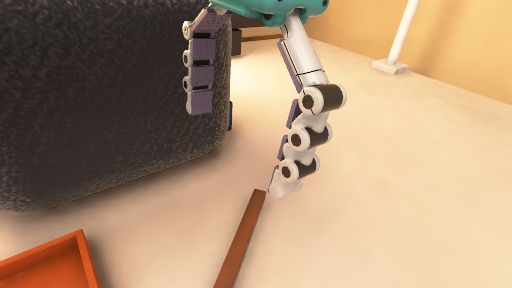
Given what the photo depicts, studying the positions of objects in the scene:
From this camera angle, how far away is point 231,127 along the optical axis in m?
0.594

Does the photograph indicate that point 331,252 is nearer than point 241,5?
No

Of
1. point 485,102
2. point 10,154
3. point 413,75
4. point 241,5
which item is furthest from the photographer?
point 413,75

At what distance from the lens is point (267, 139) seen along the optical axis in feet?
1.901

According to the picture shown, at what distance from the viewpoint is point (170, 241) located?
1.168ft

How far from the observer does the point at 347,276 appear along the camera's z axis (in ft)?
1.104

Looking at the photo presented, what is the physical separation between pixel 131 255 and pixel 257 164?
9.98 inches

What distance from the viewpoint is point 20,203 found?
327mm

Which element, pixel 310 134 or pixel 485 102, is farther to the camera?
pixel 485 102

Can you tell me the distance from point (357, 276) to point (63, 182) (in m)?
0.388

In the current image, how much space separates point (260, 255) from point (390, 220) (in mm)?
217

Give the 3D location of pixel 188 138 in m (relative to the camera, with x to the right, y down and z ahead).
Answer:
(-0.106, -0.009, 0.422)

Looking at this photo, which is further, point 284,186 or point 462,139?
point 462,139

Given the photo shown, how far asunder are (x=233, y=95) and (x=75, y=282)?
555mm

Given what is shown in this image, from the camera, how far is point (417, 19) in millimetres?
1122

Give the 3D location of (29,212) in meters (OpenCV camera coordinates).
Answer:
(-0.316, 0.096, 0.375)

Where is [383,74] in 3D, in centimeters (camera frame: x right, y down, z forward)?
(48.4, -26.4, 101.8)

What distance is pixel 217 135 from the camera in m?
0.461

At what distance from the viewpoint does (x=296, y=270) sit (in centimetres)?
33.7

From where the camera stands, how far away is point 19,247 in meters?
0.331

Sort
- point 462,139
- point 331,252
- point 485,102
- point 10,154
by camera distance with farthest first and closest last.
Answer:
point 485,102
point 462,139
point 331,252
point 10,154

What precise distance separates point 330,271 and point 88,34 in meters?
0.389

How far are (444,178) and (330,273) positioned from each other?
34.0 centimetres
